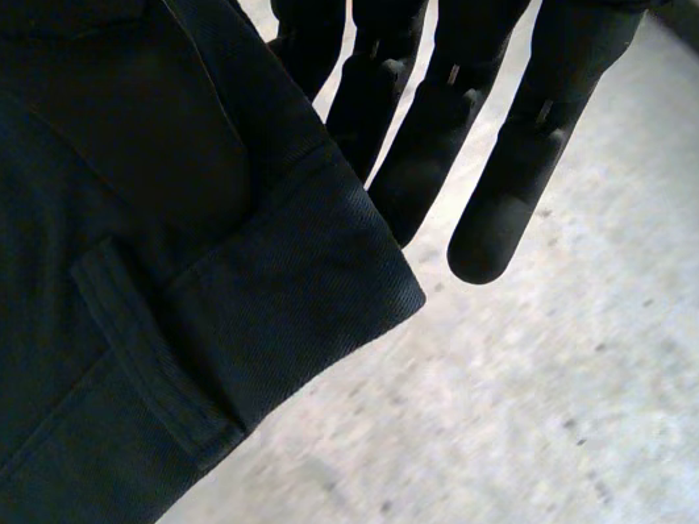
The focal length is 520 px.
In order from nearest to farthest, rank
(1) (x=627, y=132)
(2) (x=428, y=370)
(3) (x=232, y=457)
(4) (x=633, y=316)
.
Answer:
1. (3) (x=232, y=457)
2. (2) (x=428, y=370)
3. (4) (x=633, y=316)
4. (1) (x=627, y=132)

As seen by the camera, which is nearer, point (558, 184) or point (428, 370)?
point (428, 370)

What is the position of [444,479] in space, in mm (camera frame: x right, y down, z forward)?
(103, 237, 566)

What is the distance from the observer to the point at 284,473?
51.5 centimetres

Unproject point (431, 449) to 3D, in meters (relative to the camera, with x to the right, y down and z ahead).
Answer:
(0.090, 0.208, 0.577)

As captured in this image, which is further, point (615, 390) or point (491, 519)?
point (615, 390)

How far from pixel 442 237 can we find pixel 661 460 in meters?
0.393

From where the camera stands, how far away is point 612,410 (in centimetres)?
68.3

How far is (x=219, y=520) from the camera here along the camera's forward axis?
1.566ft

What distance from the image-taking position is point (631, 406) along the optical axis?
27.38 inches

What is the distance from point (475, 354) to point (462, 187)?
253 mm

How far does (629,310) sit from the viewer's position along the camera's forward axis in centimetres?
77.1

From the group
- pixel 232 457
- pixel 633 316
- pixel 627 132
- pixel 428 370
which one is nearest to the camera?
pixel 232 457

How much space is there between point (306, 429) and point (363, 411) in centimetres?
6.9

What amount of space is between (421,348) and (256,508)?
0.859 feet

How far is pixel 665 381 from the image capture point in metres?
0.732

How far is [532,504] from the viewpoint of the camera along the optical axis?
1.931 feet

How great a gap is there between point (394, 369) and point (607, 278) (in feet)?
1.273

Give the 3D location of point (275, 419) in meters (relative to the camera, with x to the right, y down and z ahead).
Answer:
(-0.077, 0.164, 0.536)

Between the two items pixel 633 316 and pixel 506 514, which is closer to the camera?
pixel 506 514

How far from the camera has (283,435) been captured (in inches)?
20.93

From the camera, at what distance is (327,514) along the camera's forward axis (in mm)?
511

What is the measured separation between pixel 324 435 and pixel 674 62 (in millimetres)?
1105
